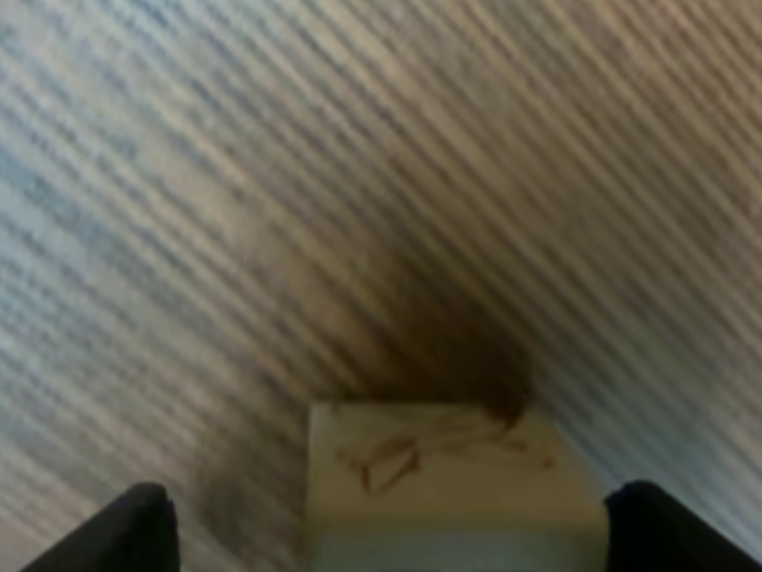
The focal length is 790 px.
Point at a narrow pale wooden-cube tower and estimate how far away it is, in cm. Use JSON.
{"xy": [456, 509], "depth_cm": 8.0}
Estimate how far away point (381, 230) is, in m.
0.10
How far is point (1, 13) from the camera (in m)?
0.09
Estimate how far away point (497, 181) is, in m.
0.10
